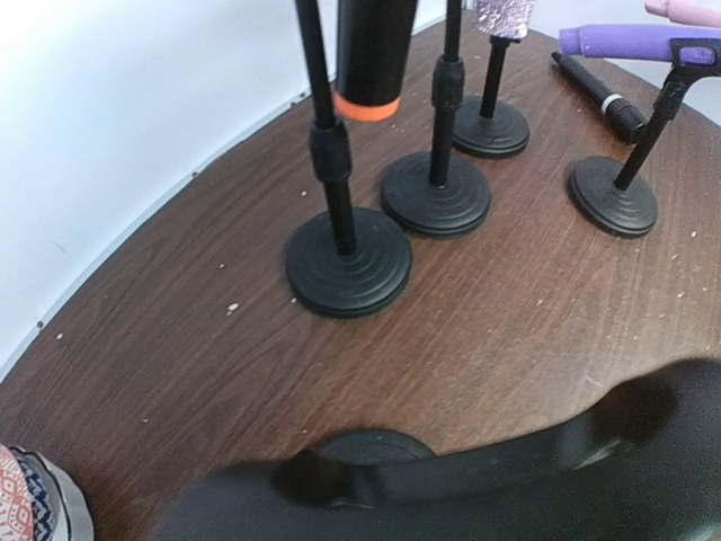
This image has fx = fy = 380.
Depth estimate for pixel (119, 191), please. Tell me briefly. The distance between the lens and pixel (119, 191) is 14.3 inches.
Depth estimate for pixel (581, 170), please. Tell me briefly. The distance between the lens and pixel (581, 170) is 14.2 inches.
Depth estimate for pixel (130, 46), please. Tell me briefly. The distance between the lens and pixel (130, 46) is 10.9 inches.
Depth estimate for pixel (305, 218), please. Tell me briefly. The distance between the lens and pixel (305, 218) is 14.3 inches.
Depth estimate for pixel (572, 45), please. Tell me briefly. The distance between the lens and pixel (572, 45) is 9.9 inches.
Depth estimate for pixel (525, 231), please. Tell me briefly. The distance between the lens and pixel (525, 231) is 13.5 inches.
